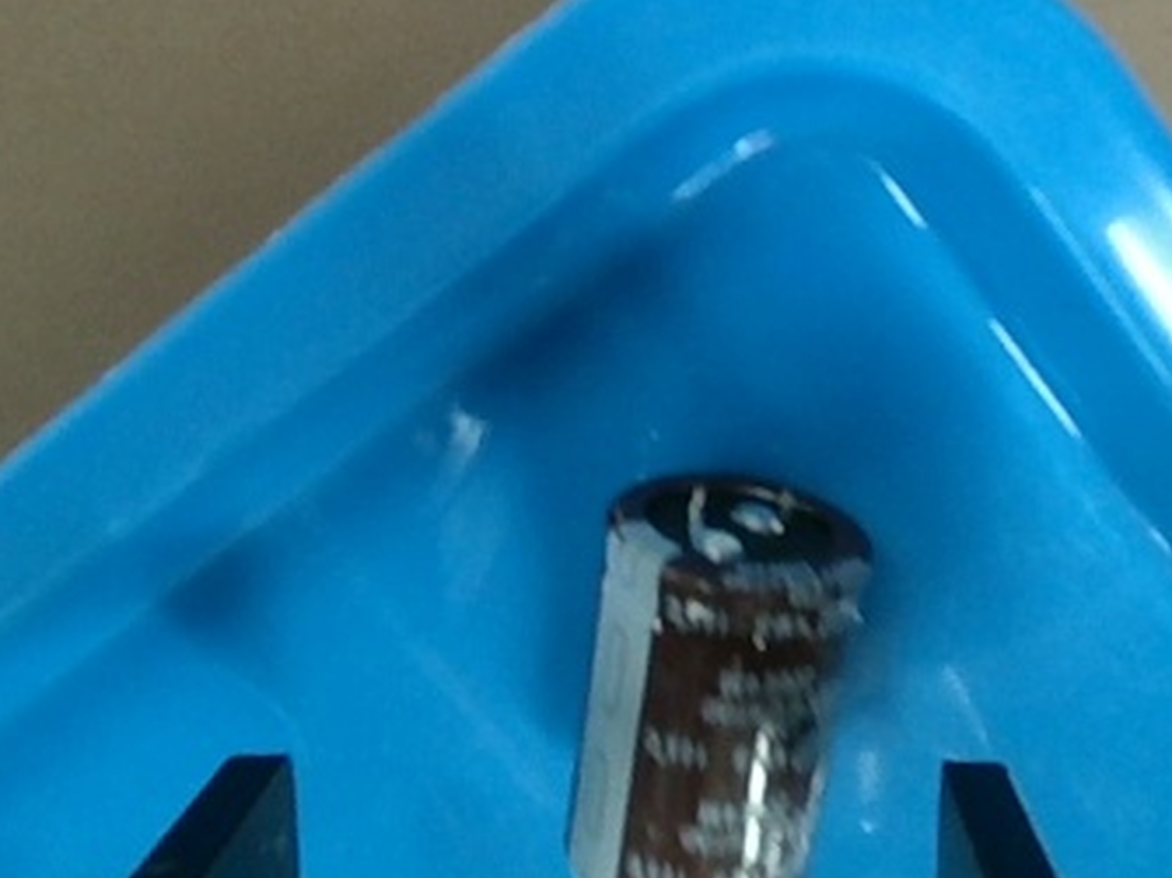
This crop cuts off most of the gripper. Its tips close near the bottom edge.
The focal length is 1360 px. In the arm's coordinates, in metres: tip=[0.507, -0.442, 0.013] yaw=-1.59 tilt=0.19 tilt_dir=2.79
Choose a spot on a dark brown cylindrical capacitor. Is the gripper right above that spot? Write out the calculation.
Dark brown cylindrical capacitor: at (732, 575)
Spot straight below the gripper: (615, 856)
Error right in the image ≈ 0.015 m
Error up in the image ≈ 0.042 m
Image right, in the arm's axes = (cos(yaw), sin(yaw)) = (cos(-1.59), sin(-1.59)) = (-0.019, -1.000)
Image up, in the arm's axes = (-sin(yaw), cos(yaw)) = (1.000, -0.019)
Move = error right × image right + error up × image up = 0.015 × (-0.019, -1.000) + 0.042 × (1.000, -0.019) = (0.042, -0.016) m
Target = tip + move = (0.507, -0.442) + (0.042, -0.016) = (0.549, -0.458) m
Distance to move = √(0.042² + (-0.016)²) = 0.045 m
Lined up (within 0.02 m)? 0.045 ≥ 0.02, so no
